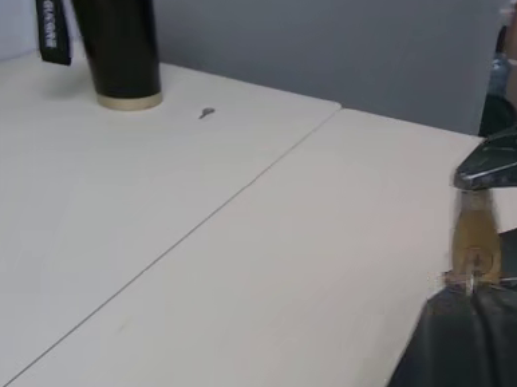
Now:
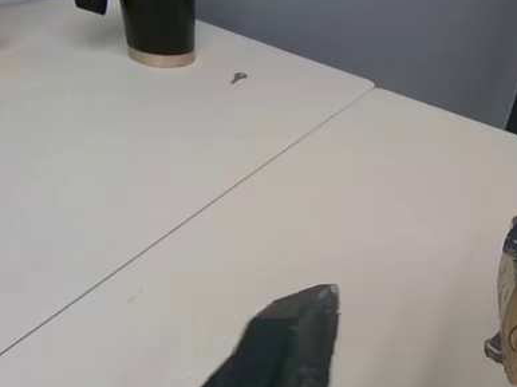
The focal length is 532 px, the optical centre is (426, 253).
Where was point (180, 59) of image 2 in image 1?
[147, 101]
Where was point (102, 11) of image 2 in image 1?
[67, 62]
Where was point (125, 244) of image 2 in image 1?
[107, 279]
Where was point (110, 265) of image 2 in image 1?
[94, 301]
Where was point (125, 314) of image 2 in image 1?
[112, 345]
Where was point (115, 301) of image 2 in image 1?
[102, 334]
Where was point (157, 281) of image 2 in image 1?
[141, 311]
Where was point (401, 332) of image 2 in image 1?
[384, 335]
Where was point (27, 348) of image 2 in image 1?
out of view
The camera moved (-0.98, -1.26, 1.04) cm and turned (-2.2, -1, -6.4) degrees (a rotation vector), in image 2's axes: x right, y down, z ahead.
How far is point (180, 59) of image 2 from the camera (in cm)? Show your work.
Match in image 1: (147, 101)
Lens distortion: small
With the camera's turn undone = (147, 101) rotated by (2.2, 1, 6.4) degrees = (175, 50)
Shift in y = 50 - 59 = -9 px, too small to triangulate
Depth ~ 53.1 cm
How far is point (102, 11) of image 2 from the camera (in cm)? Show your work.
Match in image 1: (67, 62)
Lens distortion: too large to triangulate
Depth ~ 48.9 cm
